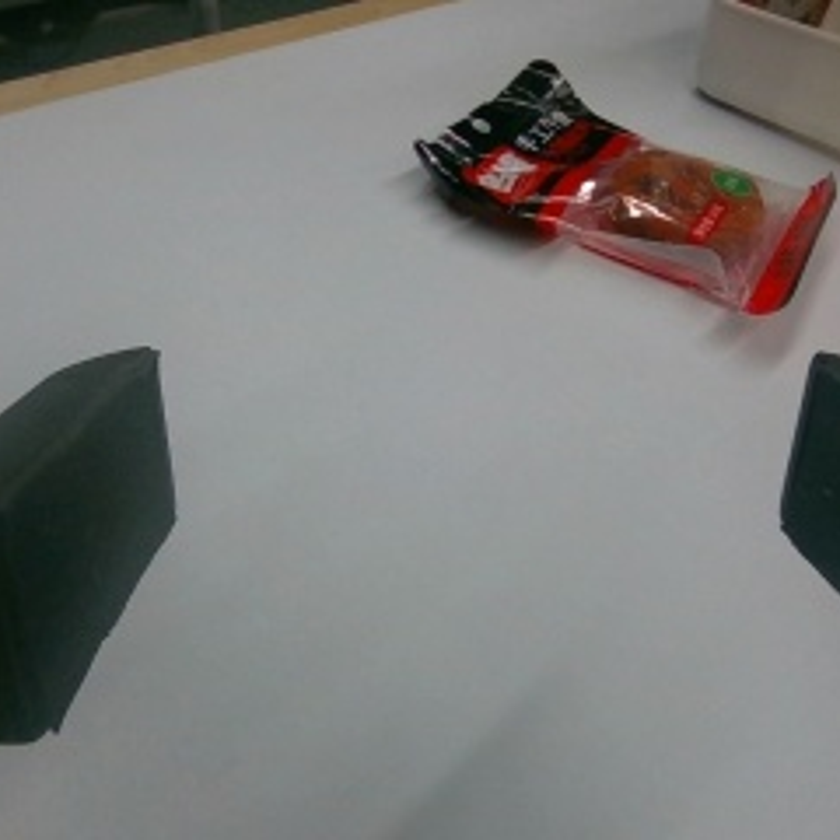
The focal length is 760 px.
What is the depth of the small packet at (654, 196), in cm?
31.3
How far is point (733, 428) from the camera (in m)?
0.235
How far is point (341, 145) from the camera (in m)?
0.336
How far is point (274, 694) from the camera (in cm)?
16.5
